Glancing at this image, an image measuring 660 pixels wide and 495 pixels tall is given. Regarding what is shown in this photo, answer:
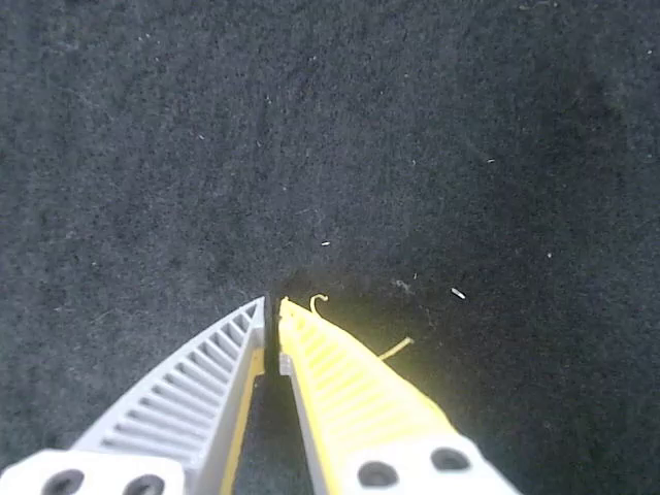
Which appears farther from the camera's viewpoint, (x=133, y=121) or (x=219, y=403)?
(x=133, y=121)

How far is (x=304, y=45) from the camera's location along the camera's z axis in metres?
0.137

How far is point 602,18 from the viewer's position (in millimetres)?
140

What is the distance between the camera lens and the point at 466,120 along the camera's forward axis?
13.7cm

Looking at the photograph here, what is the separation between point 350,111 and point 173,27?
0.056 meters

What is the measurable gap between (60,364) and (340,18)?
12.6cm

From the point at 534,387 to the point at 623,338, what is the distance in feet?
0.097

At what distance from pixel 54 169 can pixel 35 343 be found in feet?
0.160

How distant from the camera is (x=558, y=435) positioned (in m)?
0.133

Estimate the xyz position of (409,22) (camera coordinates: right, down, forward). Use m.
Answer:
(0.027, -0.064, 0.138)

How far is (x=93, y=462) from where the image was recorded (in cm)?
6.9

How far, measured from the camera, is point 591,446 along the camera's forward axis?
0.133 m

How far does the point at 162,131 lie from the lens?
134mm

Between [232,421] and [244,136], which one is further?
[244,136]

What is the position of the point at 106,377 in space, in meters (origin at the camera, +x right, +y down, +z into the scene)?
(-0.058, 0.038, 0.130)

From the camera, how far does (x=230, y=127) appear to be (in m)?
0.135

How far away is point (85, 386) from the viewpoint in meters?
0.130

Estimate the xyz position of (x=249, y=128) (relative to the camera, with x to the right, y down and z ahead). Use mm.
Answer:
(-20, -32, 135)

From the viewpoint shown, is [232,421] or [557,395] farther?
[557,395]

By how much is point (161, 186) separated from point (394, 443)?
94mm

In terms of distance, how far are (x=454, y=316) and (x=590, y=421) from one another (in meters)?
0.048
